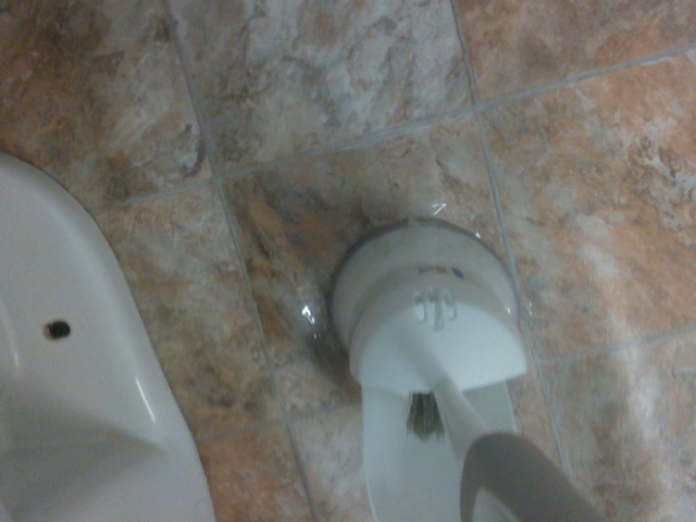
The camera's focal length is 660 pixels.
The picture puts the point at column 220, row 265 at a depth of fifty centimetres.
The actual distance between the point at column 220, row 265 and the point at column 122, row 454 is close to sixteen centimetres.
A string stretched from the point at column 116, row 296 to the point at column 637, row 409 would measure thirty-nine centimetres.
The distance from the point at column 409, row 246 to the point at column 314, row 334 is eleven centimetres.
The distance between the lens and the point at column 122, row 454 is forty-nine centimetres.
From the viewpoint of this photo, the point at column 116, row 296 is forty-nine centimetres away.
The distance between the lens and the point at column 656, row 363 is forty-nine centimetres.
